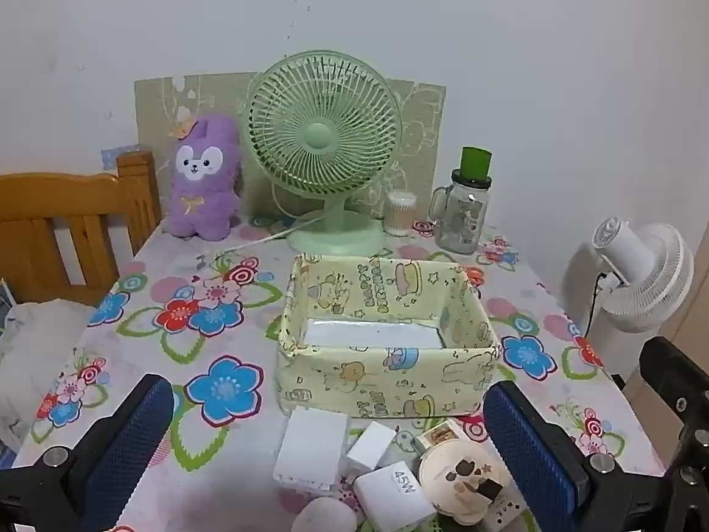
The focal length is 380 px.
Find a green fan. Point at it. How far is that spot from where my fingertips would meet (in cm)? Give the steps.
Where the fingertips would meet: at (325, 368), depth ≈ 13.1 cm
Green fan: at (323, 119), depth ≈ 45.1 cm
Forward = object depth - fingertip depth = 45.1 - 13.1 = 32.0 cm
Right of the fingertips ≈ -0.3 cm
Down from the fingertips ≈ -22.9 cm
Distance = √(forward² + right² + down²) = √(32.0² + (-0.3)² + (-22.9)²) = 39.4 cm
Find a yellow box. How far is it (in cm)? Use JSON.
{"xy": [357, 382], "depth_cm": 31.8}
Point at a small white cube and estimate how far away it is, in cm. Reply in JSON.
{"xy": [394, 503], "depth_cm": 24.4}
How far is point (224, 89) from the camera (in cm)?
61.6
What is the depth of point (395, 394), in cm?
32.5
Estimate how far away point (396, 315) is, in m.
0.459
